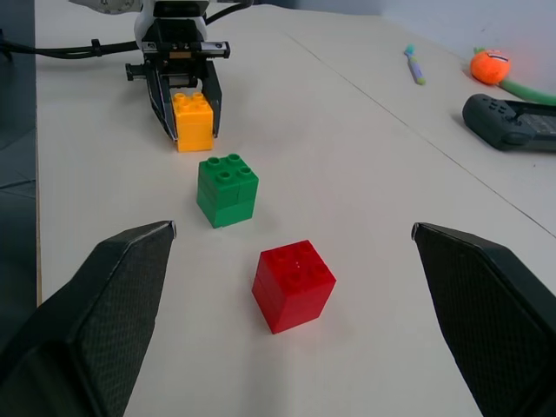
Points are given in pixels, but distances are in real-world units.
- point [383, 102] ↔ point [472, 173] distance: 162 millimeters
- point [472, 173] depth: 374 millimeters
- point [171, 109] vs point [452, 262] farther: Point [171, 109]
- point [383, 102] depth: 477 millimeters
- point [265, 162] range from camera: 311 millimeters
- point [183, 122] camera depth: 280 millimeters
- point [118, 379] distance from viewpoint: 64 millimeters
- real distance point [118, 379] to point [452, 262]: 76 millimeters
